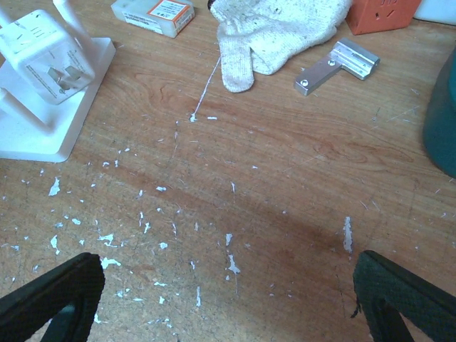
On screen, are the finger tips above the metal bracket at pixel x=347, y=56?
no
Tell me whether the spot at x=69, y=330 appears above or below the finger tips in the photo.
below
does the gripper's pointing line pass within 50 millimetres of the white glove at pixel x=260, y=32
no
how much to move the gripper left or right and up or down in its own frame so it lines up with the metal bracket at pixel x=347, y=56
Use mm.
116 millimetres right; 50 millimetres up
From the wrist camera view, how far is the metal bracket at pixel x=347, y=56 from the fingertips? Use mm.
approx. 260 millimetres
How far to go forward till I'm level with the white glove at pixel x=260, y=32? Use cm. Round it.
approx. 26 centimetres
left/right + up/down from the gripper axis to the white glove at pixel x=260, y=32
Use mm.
31 millimetres right; 71 millimetres up
